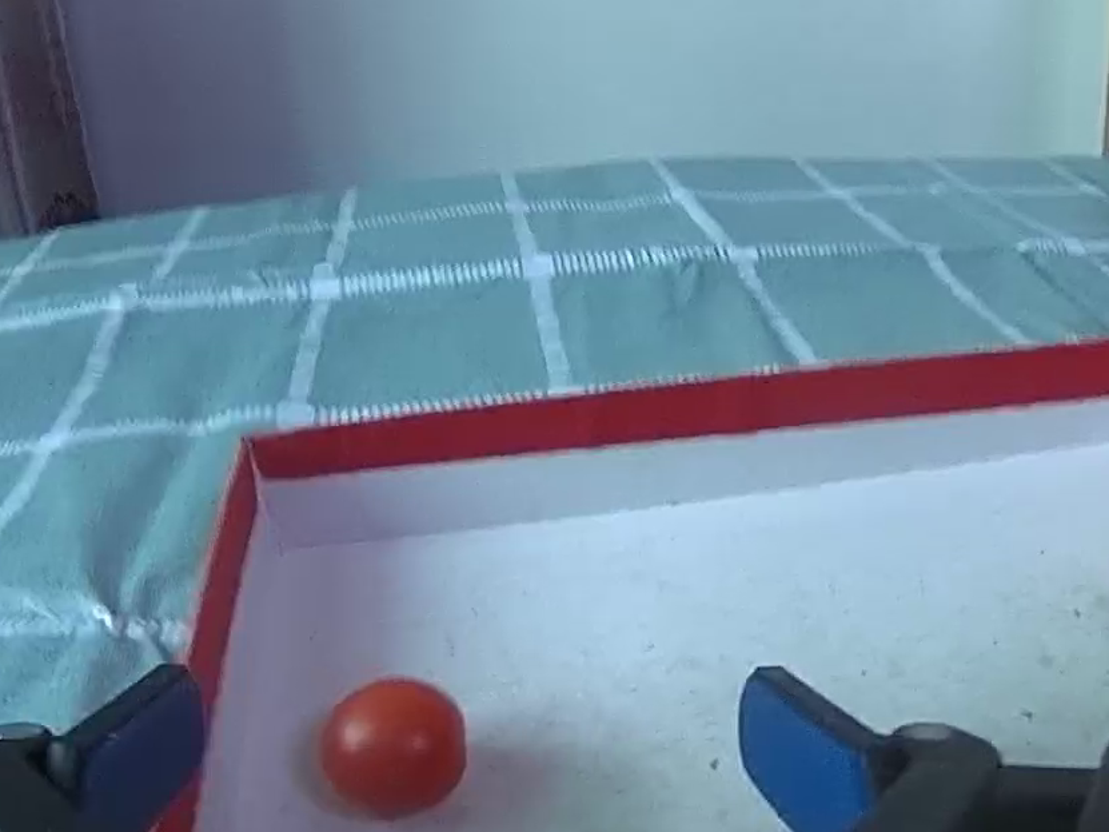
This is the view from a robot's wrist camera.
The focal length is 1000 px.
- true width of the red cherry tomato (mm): 28
